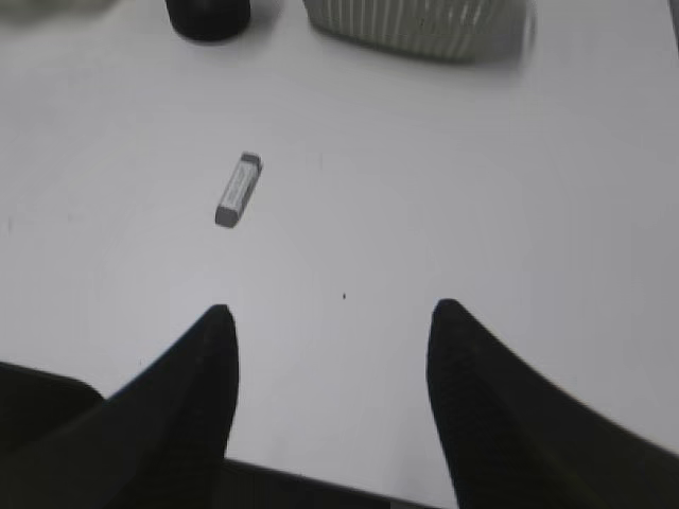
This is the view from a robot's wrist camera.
fingers to the grey-white eraser forward along the gripper's axis: 28.1 centimeters.
the grey-white eraser L/R of the gripper: Left.
